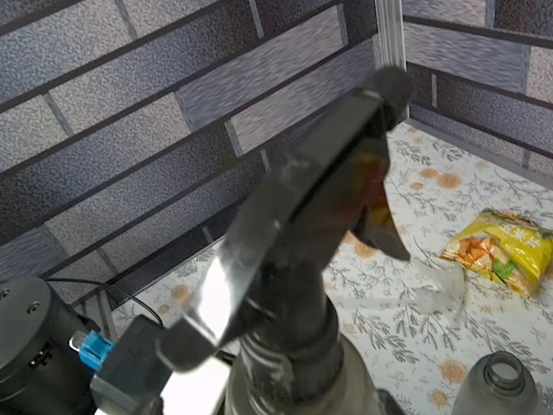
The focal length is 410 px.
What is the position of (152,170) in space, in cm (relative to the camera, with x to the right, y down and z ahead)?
(-22.1, -6.3, 71.7)

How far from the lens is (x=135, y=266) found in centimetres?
78.9

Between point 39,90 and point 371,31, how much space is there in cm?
63.0

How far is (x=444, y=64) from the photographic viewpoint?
79.0 centimetres

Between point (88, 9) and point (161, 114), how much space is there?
0.184 meters

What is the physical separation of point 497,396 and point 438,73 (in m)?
0.614

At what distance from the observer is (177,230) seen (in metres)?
0.803

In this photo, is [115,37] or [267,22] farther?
[267,22]

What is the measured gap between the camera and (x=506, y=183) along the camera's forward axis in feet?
2.340

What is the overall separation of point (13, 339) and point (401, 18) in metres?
0.842

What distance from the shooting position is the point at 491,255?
0.575 metres

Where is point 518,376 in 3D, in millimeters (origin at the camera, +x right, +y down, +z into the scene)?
(201, 130, 356)

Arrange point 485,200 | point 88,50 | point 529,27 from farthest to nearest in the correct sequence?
point 485,200 > point 529,27 > point 88,50

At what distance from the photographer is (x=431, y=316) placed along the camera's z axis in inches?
22.77

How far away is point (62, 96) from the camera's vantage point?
589 mm

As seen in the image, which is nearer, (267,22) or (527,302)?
(527,302)

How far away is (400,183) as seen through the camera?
30.69 inches

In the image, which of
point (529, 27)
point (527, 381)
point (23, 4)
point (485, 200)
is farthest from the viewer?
point (485, 200)

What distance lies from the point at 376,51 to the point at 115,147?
1.863 feet

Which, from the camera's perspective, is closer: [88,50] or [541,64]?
[88,50]

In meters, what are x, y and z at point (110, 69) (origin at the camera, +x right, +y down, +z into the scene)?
(-0.256, -0.198, 0.605)

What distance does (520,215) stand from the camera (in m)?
0.660

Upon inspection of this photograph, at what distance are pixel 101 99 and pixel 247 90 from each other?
0.848 feet
